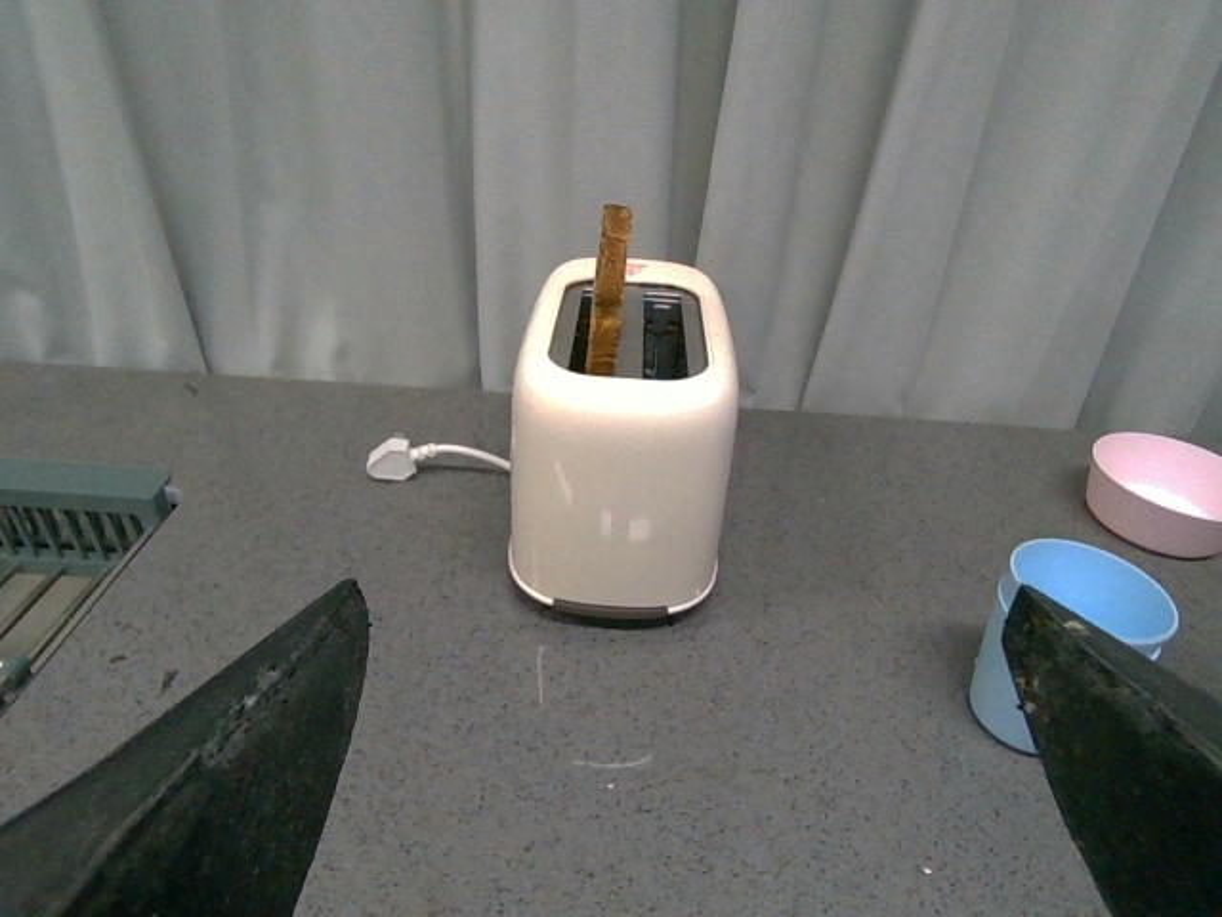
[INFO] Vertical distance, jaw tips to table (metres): 0.282
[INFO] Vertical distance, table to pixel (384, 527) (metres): 0.000
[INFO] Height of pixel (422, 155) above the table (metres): 0.215
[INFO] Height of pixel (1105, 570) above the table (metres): 0.085
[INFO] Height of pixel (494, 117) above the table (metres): 0.249
